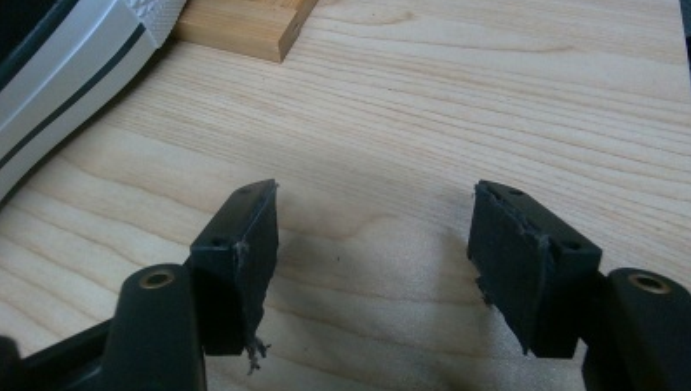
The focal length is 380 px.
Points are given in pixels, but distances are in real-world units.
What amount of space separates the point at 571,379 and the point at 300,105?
0.376 ft

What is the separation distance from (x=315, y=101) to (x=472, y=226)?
0.07 metres

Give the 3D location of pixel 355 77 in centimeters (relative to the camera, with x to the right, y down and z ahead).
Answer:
(0.4, -4.5, 14.4)

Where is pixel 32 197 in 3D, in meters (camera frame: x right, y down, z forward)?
(-0.100, 0.001, 0.118)

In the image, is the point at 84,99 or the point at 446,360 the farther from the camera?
the point at 84,99

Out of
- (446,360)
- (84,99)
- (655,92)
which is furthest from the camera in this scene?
(655,92)

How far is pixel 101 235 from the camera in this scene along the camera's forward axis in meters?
0.11

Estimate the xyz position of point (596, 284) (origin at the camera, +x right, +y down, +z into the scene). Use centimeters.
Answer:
(4.3, 1.5, 6.5)

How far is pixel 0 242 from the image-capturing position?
0.11 meters

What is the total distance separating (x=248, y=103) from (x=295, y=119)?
1.9 cm

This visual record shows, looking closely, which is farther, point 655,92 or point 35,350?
point 655,92

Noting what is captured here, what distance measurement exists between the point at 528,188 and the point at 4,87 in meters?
0.15

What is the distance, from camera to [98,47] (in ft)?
0.38

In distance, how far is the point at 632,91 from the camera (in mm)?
141

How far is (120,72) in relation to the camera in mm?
127

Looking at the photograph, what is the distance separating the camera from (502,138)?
0.426ft

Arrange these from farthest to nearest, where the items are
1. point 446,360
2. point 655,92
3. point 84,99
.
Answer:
point 655,92, point 84,99, point 446,360

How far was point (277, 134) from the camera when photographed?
0.13m

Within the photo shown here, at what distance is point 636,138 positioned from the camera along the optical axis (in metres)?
0.13

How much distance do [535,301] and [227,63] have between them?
5.28 inches

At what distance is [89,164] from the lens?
0.408 feet

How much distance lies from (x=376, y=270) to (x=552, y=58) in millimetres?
113

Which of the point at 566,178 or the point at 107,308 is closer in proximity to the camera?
the point at 107,308
